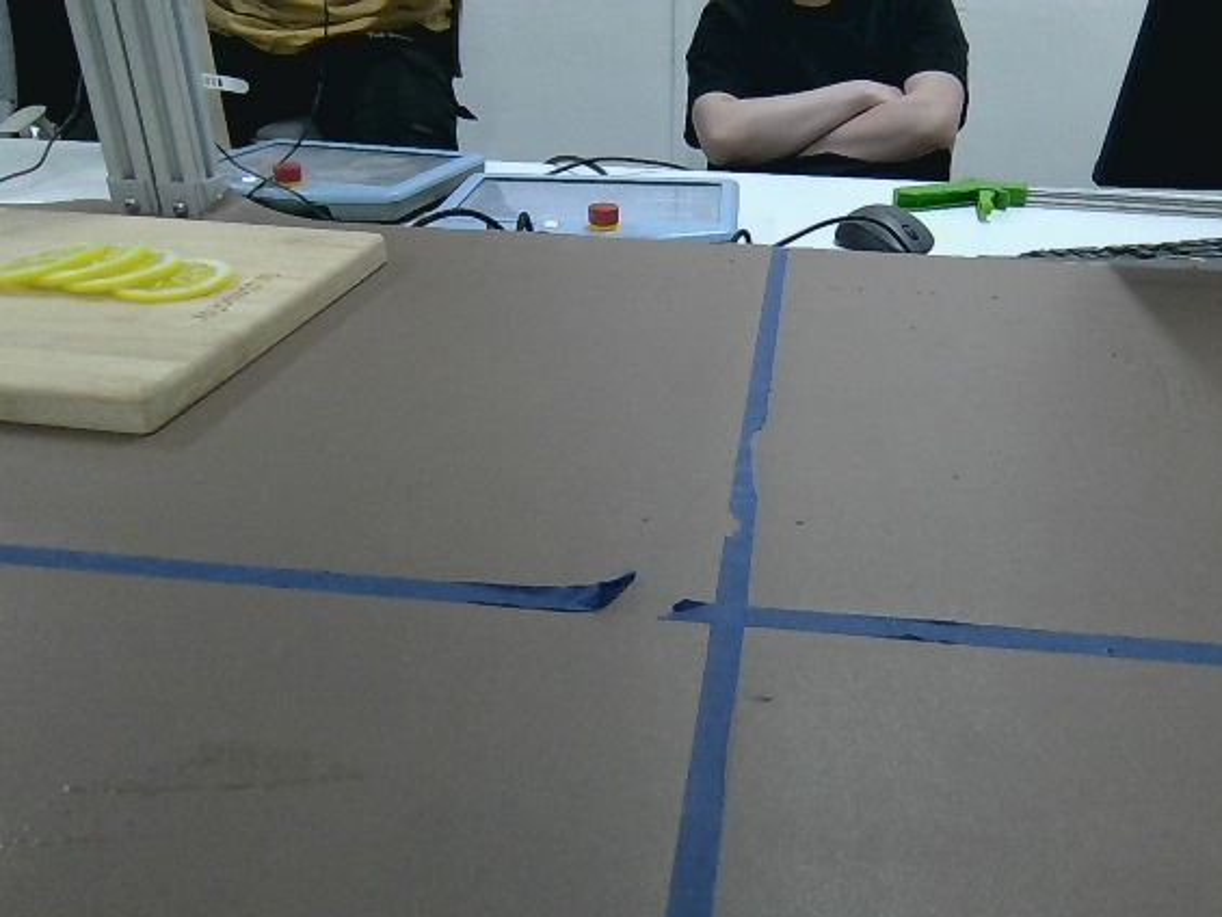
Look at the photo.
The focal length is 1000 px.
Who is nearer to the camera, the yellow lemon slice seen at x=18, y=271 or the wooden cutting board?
wooden cutting board

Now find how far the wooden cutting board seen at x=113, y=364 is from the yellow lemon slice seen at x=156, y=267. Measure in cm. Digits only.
10.6

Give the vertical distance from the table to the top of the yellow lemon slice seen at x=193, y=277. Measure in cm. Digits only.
2.5

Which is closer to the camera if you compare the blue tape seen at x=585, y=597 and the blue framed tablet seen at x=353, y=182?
blue tape

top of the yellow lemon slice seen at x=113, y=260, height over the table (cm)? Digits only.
3.3

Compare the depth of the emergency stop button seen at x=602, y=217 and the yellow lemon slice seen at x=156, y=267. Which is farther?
emergency stop button

